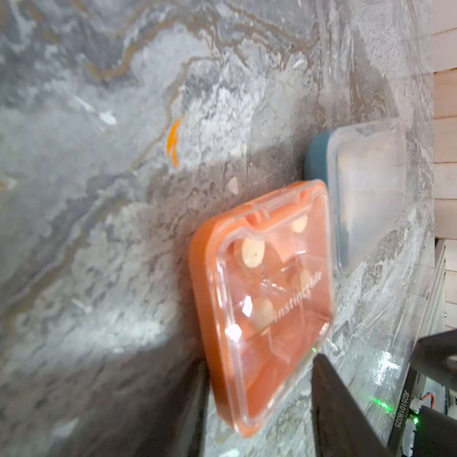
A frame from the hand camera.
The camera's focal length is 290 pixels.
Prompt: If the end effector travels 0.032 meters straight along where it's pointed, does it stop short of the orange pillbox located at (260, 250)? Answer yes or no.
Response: No

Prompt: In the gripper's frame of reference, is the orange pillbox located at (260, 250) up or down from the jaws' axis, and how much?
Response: Up 0.033 meters

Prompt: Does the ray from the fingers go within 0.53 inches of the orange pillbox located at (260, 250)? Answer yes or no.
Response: No

